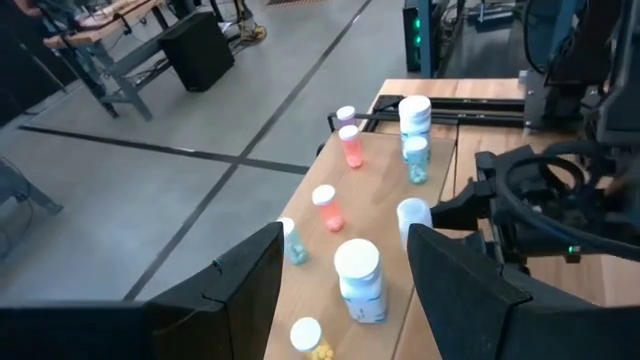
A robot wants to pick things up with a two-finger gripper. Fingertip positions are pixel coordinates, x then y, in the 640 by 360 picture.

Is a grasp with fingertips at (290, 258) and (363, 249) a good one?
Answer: No

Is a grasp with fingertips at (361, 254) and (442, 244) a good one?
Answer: No

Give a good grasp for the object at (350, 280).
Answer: [[331, 280], [396, 274]]

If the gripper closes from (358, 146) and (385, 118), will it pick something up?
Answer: No

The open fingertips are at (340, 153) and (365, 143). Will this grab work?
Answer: Yes

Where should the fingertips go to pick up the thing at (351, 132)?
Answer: [[337, 152], [369, 143]]

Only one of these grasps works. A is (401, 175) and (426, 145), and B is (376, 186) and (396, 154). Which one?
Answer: A

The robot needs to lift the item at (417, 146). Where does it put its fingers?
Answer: [[391, 153], [443, 168]]

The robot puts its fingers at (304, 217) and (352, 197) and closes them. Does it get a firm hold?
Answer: Yes

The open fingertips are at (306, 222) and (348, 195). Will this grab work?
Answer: Yes

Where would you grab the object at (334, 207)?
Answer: [[310, 217], [348, 202]]

